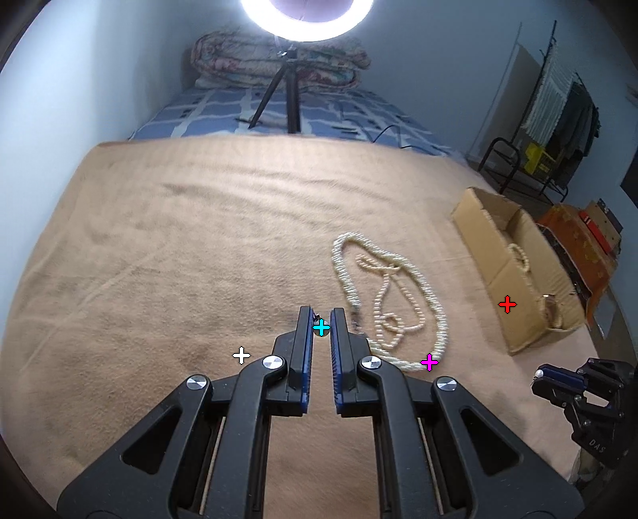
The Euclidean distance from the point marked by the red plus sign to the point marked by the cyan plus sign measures 0.253m.
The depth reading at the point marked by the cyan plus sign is 0.116m.
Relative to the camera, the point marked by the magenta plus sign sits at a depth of 0.189m.
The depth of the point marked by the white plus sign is 0.171m.
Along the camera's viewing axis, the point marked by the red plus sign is 0.228m out.
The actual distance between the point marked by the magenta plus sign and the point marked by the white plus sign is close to 0.161m.
